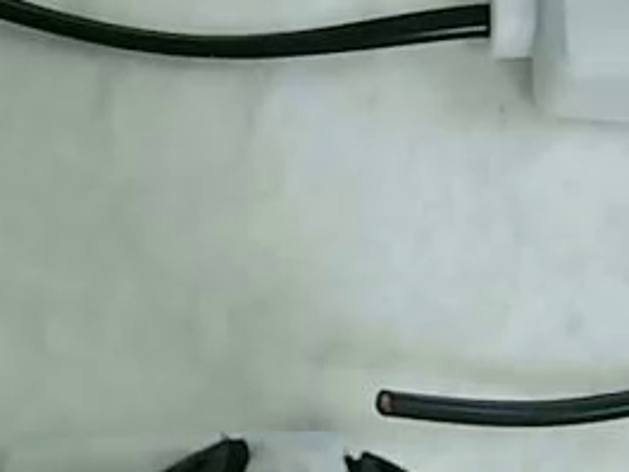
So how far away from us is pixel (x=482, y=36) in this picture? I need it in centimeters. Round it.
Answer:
Roughly 17 cm from the viewpoint.
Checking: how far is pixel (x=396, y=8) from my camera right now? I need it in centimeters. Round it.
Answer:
17 cm or so.
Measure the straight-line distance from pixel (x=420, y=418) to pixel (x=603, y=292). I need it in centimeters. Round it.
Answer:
About 3 cm apart.
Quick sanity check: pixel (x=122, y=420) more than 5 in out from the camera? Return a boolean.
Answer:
True
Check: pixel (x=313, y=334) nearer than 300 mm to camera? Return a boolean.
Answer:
True
